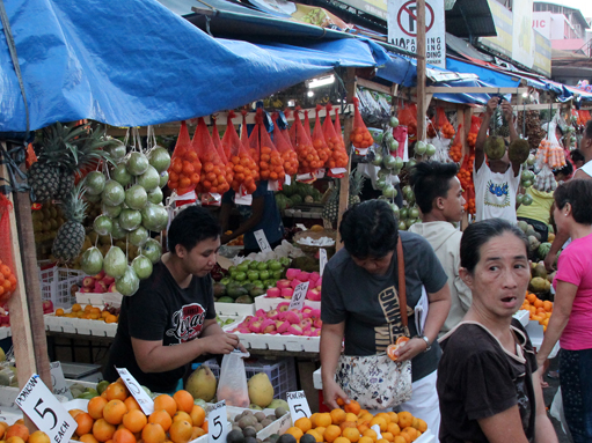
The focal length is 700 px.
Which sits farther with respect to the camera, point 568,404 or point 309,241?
point 309,241

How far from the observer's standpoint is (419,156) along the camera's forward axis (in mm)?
7015

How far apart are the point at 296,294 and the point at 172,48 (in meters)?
2.33

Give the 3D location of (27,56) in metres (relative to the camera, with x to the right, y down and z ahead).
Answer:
(-1.01, -0.62, 2.63)

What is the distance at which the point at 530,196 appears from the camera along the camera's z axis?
1029 cm

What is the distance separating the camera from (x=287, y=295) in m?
5.60

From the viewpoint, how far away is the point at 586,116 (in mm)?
18948

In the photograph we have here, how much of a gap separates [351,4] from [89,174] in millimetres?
8956

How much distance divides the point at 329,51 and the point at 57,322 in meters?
2.89

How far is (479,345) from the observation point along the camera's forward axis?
6.92 feet

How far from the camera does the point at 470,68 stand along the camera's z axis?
34.6ft

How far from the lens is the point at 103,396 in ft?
9.79

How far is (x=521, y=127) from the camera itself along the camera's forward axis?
1039 centimetres

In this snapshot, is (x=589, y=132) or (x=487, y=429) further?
(x=589, y=132)

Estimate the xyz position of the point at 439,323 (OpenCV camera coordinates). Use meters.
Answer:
(0.75, 0.53, 3.65)

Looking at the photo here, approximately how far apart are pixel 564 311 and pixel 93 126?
3.09 m

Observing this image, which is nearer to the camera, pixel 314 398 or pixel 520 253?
pixel 520 253

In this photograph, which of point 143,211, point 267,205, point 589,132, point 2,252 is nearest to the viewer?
point 2,252

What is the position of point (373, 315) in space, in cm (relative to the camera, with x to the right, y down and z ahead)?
(39, 47, 351)

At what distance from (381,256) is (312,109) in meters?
2.59

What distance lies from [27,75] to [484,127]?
18.7 ft

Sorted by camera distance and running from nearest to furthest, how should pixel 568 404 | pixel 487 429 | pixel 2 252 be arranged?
pixel 487 429, pixel 2 252, pixel 568 404

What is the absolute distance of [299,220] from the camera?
8.78 metres
